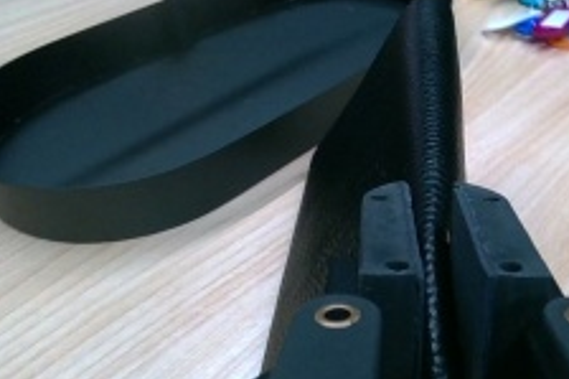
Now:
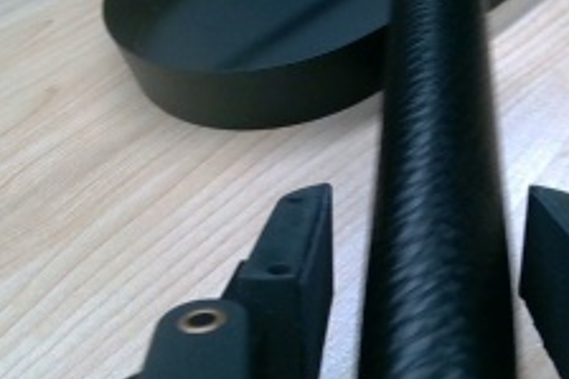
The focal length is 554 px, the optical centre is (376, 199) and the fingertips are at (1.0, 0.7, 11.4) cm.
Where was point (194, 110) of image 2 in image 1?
[32, 223]
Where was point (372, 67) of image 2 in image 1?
[217, 184]
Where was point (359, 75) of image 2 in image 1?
[203, 191]
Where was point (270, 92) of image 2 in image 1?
[112, 207]
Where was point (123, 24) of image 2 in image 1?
out of view
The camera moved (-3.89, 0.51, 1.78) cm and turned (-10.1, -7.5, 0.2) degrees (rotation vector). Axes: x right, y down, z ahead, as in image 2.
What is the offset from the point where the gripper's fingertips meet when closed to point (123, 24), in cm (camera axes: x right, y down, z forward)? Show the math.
Match in image 1: out of view, so can't triangulate
Estimated depth ≈ 25.9 cm
Right of the camera ≈ -12.0 cm
Down from the camera ≈ -8.2 cm
From the fingertips = (right, down, depth) - fingertips = (-12.0, -8.2, 25.9) - (1.0, 0.7, 11.4) = (-13.0, -8.9, 14.5) cm
Would the fingertips close on that exact spot? no
